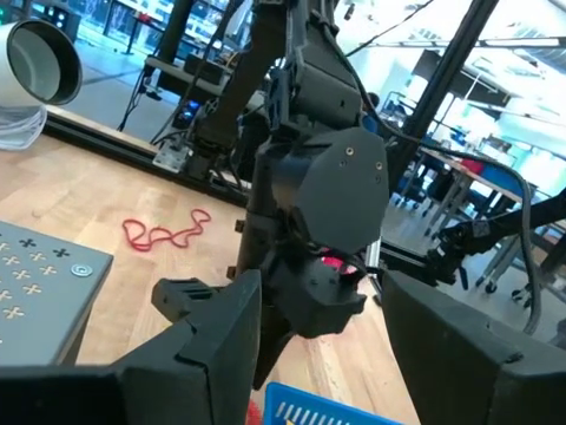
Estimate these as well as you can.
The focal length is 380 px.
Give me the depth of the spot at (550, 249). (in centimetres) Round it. 350
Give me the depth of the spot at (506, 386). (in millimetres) 55
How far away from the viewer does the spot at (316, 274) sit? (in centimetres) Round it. 29
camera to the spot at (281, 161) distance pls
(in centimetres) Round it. 28
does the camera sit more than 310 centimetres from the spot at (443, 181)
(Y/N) Y
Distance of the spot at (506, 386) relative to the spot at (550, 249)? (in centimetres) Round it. 425
